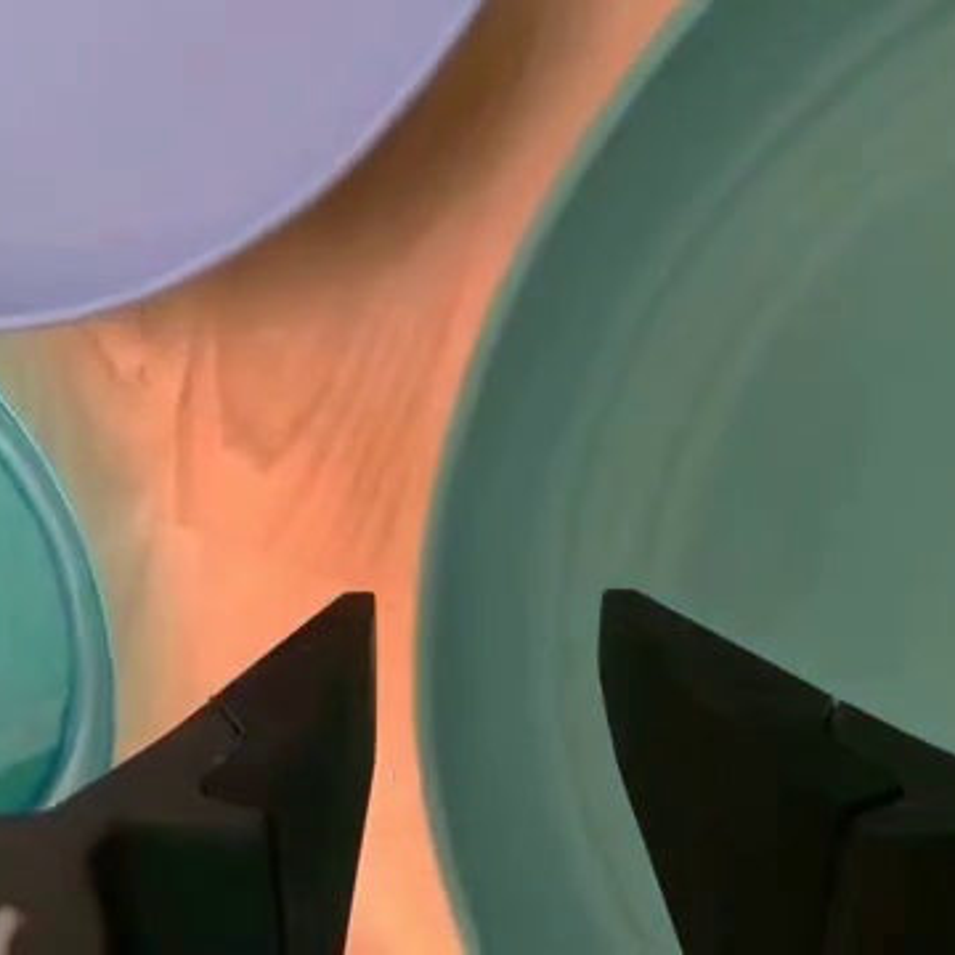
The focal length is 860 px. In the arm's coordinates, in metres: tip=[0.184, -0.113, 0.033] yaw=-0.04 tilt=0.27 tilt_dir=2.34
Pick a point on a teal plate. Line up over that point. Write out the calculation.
Teal plate: pixel (858, 383)
Where the gripper would land: (510, 556)
Error right in the image ≈ 0.055 m
Error up in the image ≈ 0.030 m
Image right, in the arm's axes = (cos(yaw), sin(yaw)) = (cos(-0.04), sin(-0.04)) = (0.999, -0.040)
Image up, in the arm's axes = (-sin(yaw), cos(yaw)) = (0.040, 0.999)
Move = error right · image right + error up · image up = 0.055 · (0.999, -0.040) + 0.030 · (0.040, 0.999) = (0.056, 0.028) m
Goal = tip + move = (0.184, -0.113) + (0.056, 0.028) = (0.240, -0.085) m
Length of the move = √(0.056² + 0.028²) = 0.063 m
Lined up before the move (within 0.02 m)? 0.063 ≥ 0.02, so no
